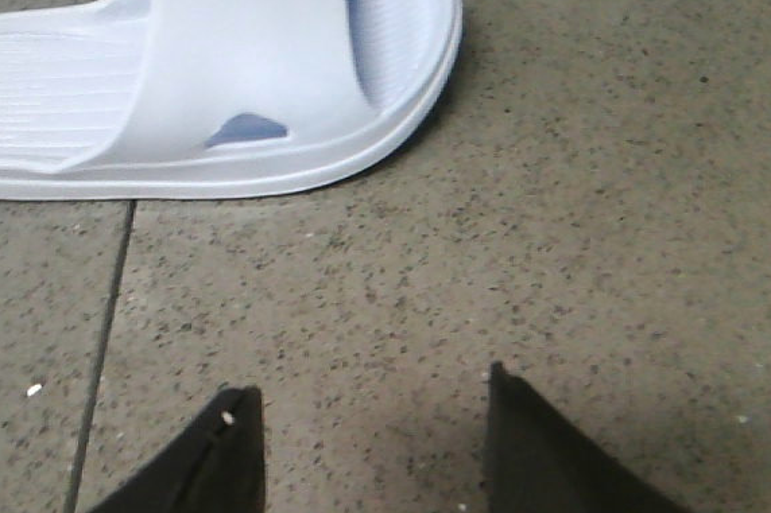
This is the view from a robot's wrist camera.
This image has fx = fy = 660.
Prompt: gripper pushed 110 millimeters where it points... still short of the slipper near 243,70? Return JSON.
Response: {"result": true}

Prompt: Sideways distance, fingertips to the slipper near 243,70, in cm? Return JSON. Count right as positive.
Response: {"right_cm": -5}

